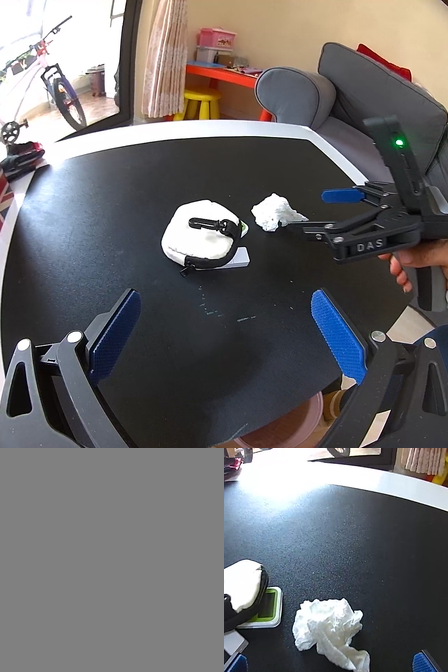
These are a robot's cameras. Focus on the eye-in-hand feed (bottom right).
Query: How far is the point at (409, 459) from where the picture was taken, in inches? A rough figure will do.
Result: Close to 42 inches.
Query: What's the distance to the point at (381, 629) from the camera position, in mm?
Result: The point at (381, 629) sits about 160 millimeters away.
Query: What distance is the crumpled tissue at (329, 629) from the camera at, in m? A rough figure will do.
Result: It's about 0.13 meters away.
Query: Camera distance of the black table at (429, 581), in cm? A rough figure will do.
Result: Roughly 19 centimeters from the viewpoint.
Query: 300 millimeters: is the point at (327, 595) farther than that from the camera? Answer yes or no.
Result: No.
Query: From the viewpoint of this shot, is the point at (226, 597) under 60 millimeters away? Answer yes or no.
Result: No.
